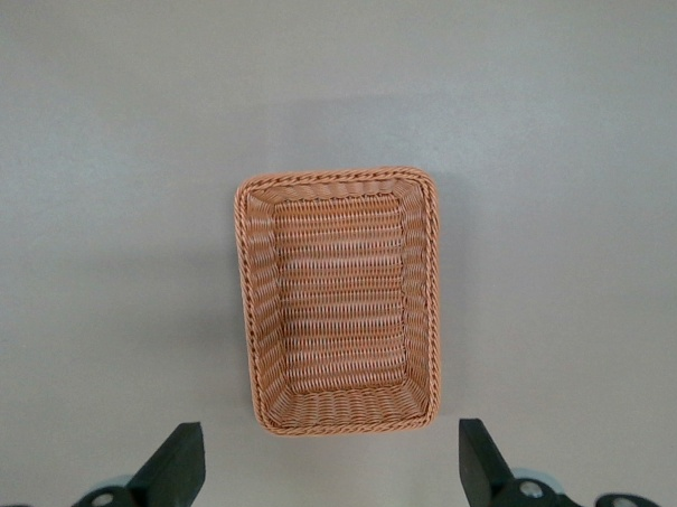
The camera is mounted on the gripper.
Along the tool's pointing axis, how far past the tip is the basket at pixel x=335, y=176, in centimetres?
Around 36.9 cm
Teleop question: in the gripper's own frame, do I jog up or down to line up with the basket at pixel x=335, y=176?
Up
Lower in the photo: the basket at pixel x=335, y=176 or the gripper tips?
The gripper tips
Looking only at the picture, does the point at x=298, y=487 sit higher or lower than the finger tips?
Lower
